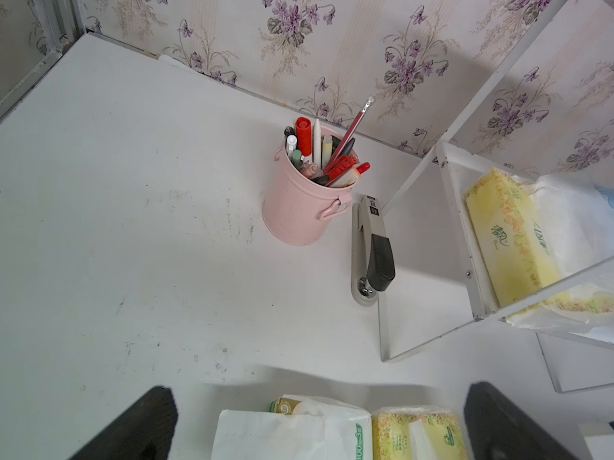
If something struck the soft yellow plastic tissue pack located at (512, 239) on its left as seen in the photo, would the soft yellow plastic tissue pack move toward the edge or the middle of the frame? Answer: The edge.
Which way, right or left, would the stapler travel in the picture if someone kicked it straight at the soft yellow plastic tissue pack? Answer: Right.
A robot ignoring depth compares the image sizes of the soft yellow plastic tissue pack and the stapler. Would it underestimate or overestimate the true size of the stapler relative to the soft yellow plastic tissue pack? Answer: Underestimate.
